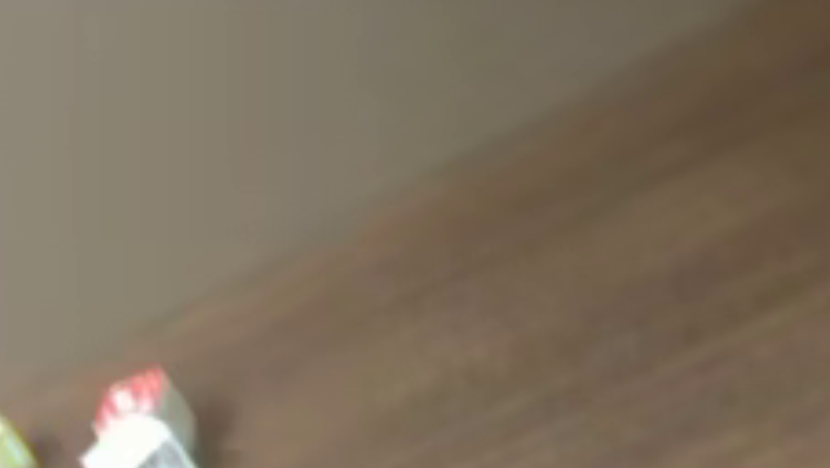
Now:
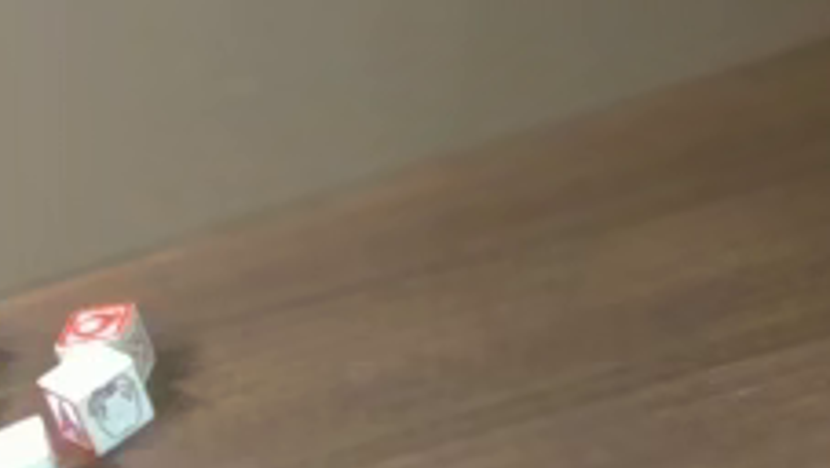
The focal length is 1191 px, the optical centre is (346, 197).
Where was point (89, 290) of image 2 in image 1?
[121, 366]
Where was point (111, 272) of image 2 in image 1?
[142, 345]
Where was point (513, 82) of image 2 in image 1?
[497, 80]
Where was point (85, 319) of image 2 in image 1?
[118, 394]
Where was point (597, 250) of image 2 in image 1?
[605, 230]
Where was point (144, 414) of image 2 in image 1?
out of view
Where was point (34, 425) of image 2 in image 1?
out of view
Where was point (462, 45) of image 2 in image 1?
[439, 54]
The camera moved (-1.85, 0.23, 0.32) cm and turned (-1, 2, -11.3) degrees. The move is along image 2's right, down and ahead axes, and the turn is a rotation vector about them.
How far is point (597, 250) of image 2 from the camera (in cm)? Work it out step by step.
In image 1: (605, 230)
Lens distortion: small
With the camera's turn undone = (605, 230) rotated by (1, -2, 11.3) degrees = (553, 255)
Shift in x = 553 - 597 = -44 px
Pixels from centre = 553 - 346 = 207 px
Depth = (focal length · move right - pixels from centre · move ahead) / shift = (1191 · (-1.85) - 207 · 0.32) / (-44) = (-2203.35 - 66.24) / (-44) = -2269.59 / (-44) = 51.6 cm
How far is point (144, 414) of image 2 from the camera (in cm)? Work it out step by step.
In image 1: out of view, so can't triangulate
Depth by eye ≈ 48.6 cm
